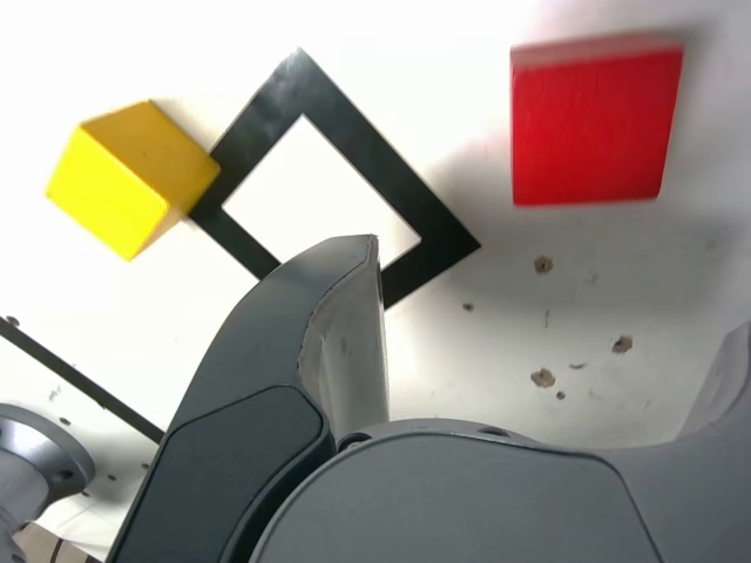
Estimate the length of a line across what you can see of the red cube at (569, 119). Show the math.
Real span ≈ 4.1 cm
Endpoints: (511, 119), (672, 119)
Span in pixels = 672 - 511 = 161 px
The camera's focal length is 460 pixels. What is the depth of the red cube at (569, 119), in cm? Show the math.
Distance = focal length * real span / span in pixels = 460 * 4.1 / 161 = 11.7 cm
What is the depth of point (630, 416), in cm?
22.7
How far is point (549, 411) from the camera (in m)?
0.236
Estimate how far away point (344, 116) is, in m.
0.175
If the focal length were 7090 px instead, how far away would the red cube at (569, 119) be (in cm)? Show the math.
Distance = focal length * real span / span in pixels = 7090 * 4.1 / 161 = 180.6 cm
